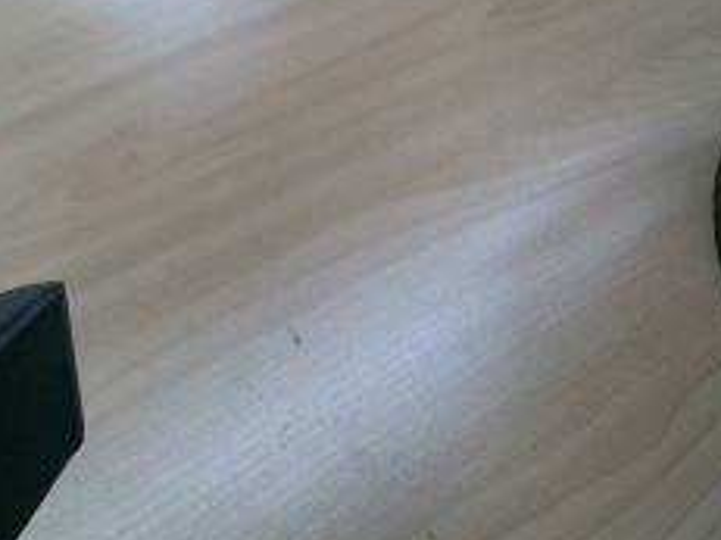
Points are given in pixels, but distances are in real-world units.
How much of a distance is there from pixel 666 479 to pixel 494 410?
53mm

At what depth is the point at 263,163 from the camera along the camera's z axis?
243 millimetres

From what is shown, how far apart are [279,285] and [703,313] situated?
140 millimetres

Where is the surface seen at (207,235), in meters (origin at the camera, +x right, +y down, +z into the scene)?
(-0.052, -0.012, 0.229)

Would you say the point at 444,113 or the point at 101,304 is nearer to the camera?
the point at 101,304

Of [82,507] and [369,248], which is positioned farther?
[369,248]

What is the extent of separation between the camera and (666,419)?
8.17 inches

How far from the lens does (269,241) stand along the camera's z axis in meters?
0.229

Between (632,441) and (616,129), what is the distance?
118 mm

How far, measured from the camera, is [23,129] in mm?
246

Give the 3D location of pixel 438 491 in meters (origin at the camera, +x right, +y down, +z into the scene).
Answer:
(0.023, 0.064, 0.195)

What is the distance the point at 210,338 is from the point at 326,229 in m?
0.054

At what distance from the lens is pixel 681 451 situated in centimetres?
20.4

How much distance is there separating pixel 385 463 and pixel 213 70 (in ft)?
0.530

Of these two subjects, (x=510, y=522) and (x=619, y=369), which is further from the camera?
(x=619, y=369)

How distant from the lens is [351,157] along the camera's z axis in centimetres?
24.6

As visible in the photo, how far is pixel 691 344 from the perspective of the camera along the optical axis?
219mm

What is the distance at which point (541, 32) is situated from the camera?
0.278 metres

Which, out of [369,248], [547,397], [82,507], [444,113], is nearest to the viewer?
[82,507]

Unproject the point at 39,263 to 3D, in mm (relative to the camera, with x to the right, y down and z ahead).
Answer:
(-106, -2, 222)

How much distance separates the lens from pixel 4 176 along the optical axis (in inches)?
9.32

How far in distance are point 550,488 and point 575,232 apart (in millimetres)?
88

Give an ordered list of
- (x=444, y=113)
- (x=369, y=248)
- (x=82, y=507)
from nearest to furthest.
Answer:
(x=82, y=507)
(x=369, y=248)
(x=444, y=113)
